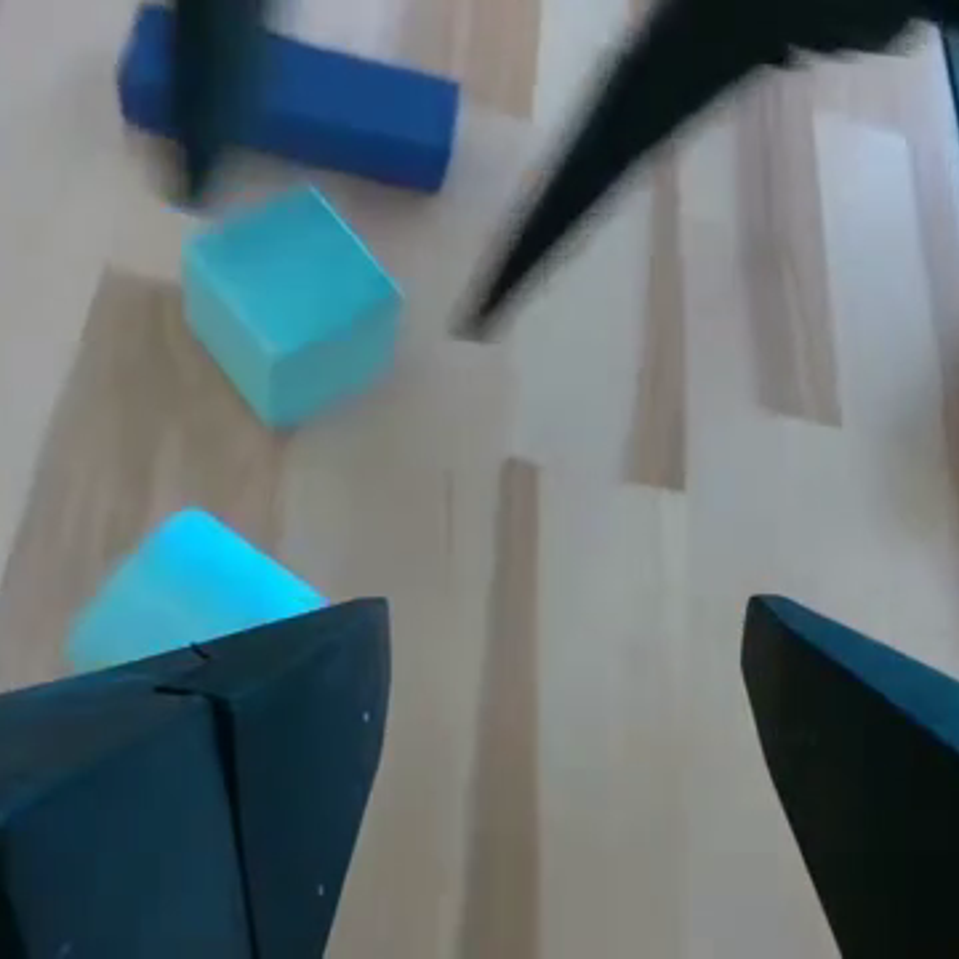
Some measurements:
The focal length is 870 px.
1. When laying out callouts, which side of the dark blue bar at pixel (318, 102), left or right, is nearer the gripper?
right
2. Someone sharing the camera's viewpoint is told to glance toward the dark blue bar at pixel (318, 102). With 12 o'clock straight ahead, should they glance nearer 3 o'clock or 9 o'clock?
9 o'clock
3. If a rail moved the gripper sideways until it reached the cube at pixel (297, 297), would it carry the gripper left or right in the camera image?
left
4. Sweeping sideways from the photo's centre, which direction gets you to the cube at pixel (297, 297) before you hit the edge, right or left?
left
